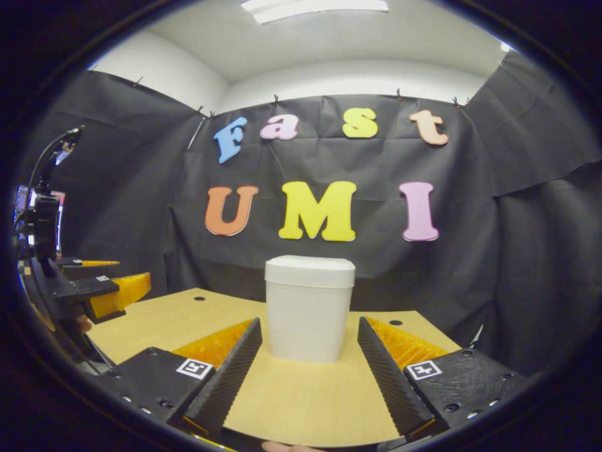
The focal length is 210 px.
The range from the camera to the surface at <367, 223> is eighty-six centimetres.
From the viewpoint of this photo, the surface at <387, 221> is eighty-two centimetres away.
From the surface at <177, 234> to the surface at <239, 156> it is sixty-four centimetres.
